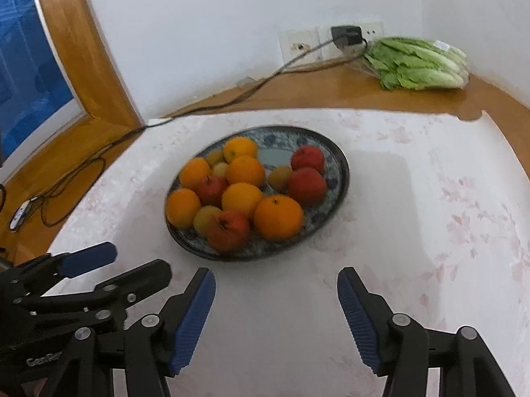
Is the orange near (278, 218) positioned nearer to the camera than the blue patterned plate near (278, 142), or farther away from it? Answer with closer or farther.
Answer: closer
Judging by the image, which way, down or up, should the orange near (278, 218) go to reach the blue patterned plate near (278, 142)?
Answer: up
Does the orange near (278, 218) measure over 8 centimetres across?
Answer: no
